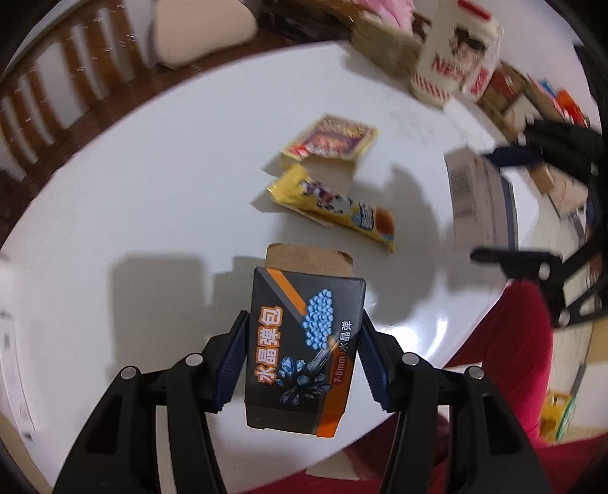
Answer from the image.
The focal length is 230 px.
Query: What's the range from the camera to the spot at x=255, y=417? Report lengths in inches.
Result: 3.8
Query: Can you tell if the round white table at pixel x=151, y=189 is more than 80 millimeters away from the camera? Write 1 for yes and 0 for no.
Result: 1
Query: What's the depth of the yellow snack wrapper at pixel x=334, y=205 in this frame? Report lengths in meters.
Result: 0.164
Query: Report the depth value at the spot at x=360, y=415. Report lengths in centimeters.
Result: 14.9
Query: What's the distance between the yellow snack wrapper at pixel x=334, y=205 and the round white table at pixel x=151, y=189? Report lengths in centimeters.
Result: 17.2
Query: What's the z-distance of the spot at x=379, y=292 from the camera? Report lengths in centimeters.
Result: 17.6
